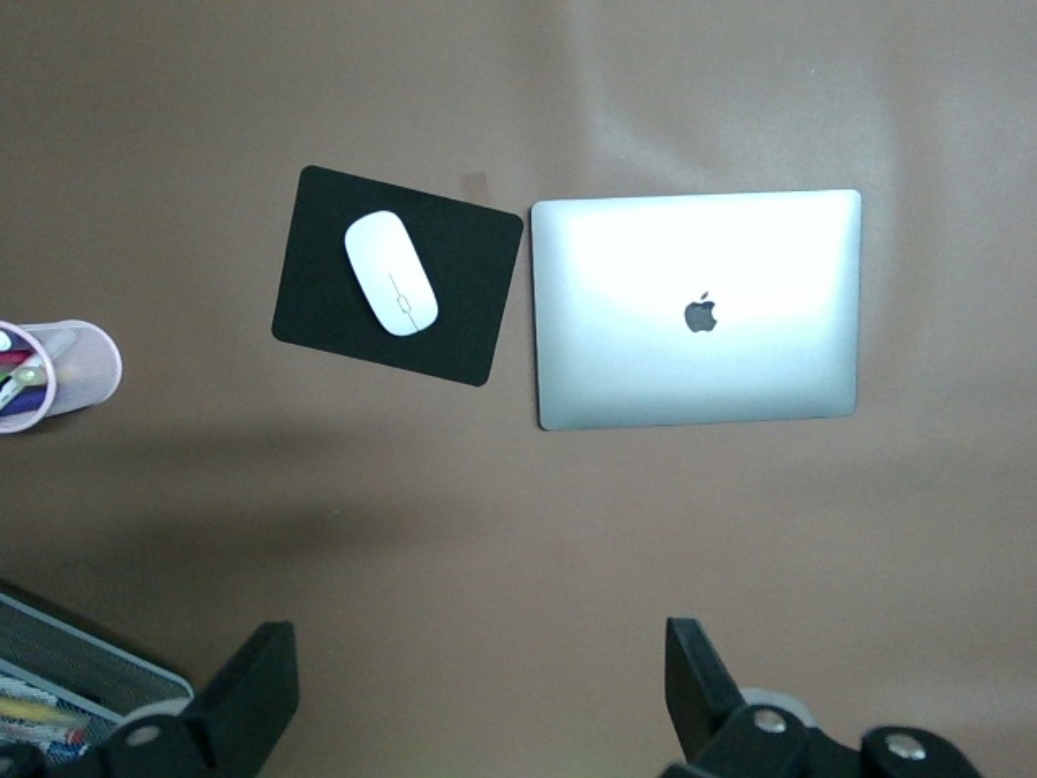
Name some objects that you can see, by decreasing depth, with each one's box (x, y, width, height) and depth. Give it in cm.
pen: [0, 716, 86, 31]; 58.4 cm
silver laptop: [531, 190, 329, 240]; 58.2 cm
black mouse pad: [272, 167, 251, 219]; 57.6 cm
white computer mouse: [344, 211, 95, 126]; 55.7 cm
white pen cup: [0, 319, 123, 115]; 53.3 cm
black mesh basket: [0, 592, 193, 171]; 51.5 cm
pen: [0, 350, 34, 15]; 49.4 cm

